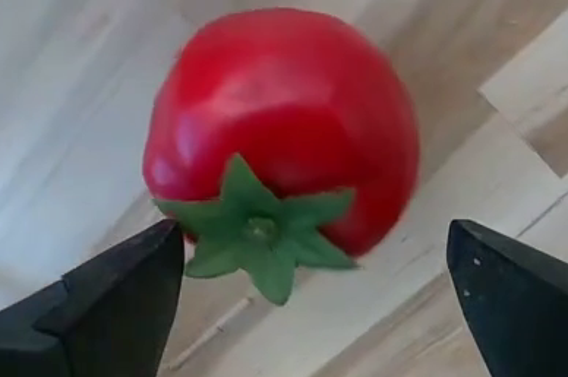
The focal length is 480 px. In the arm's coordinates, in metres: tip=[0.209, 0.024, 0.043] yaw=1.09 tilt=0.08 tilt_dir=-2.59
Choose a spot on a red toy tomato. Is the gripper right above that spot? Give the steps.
Red toy tomato: pixel (283, 113)
Going straight down, the gripper lands at: (321, 244)
Offset right in the picture ≈ -0.009 m
Offset up in the picture ≈ 0.030 m
Picture right, in the arm's axes = (cos(yaw), sin(yaw)) = (cos(1.09), sin(1.09)) = (0.462, 0.887)
Picture up, in the arm's axes = (-sin(yaw), cos(yaw)) = (-0.887, 0.462)
Move = offset right · picture right + offset up · picture up = -0.009 · (0.462, 0.887) + 0.030 · (-0.887, 0.462) = (-0.031, 0.006) m
Goal = tip + move = (0.209, 0.024) + (-0.031, 0.006) = (0.178, 0.030) m
Length of the move = √((-0.031)² + 0.006²) = 0.032 m
Lined up (within 0.02 m)? 0.032 ≥ 0.02, so no
